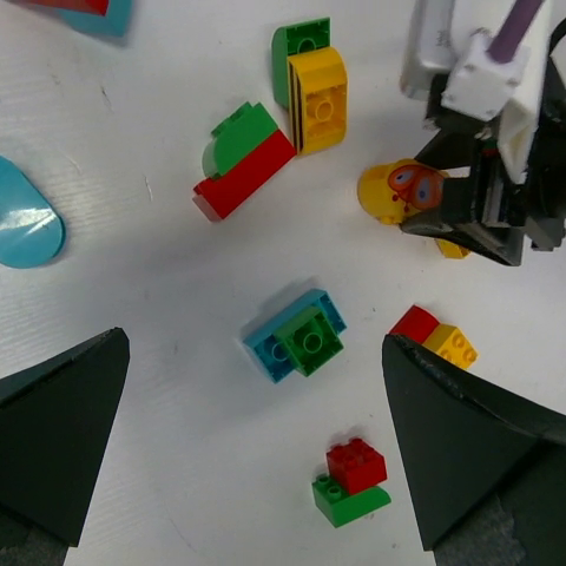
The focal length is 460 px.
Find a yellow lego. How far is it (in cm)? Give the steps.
Location: (316, 71)
Edge pixels: (316, 51), (321, 149)
Size in the image = √((321 − 316)² + (149 − 51)²) = 98 px
Physical size ≈ 5.8 cm
Depth = focal length × physical size / size in the image = 460 × 5.8 / 98 = 27.2 cm
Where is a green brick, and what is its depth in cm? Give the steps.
Location: (309, 339)
Edge pixels: (292, 317), (326, 362)
Size in the image = √((326 − 292)² + (362 − 317)²) = 56 px
Physical size ≈ 3.5 cm
Depth = focal length × physical size / size in the image = 460 × 3.5 / 56 = 28.8 cm
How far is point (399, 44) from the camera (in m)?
0.337
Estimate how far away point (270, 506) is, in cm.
33.4
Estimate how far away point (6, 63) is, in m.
0.250
